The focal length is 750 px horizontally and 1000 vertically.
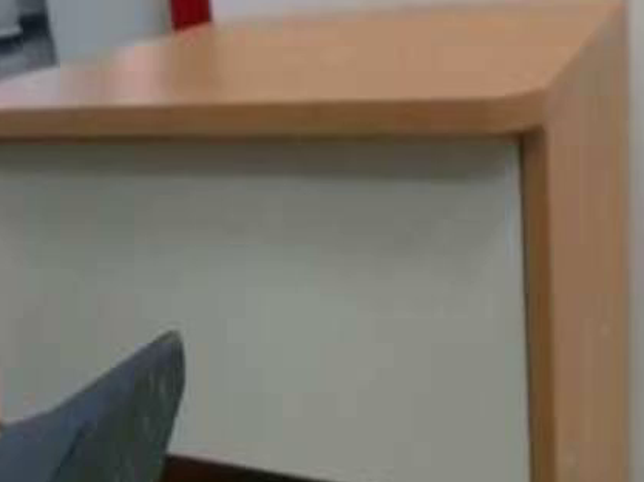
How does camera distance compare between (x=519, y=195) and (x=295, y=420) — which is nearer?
(x=519, y=195)

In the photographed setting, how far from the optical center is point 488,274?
14.63 inches

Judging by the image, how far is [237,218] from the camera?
43.0 cm

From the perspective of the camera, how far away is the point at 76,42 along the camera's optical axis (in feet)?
3.91

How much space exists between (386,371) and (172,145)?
15.2 centimetres

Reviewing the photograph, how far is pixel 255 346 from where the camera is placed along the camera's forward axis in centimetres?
45.0

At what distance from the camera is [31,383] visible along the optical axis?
54.2 cm

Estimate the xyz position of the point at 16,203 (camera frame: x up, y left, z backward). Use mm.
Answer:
(17, 188, -501)

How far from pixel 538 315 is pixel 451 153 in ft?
0.25

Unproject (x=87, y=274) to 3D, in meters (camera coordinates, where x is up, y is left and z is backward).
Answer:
(-0.016, 0.144, -0.492)

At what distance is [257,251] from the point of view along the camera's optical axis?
430mm

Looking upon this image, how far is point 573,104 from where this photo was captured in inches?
16.05

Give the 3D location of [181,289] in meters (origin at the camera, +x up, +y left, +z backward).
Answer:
(-0.022, 0.082, -0.462)

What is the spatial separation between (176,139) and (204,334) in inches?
3.56

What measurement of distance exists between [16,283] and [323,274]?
224 mm

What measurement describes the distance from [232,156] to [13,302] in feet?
0.65

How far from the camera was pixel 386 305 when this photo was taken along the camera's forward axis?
40.3 centimetres

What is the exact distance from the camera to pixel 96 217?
474 millimetres

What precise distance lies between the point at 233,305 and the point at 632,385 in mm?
470
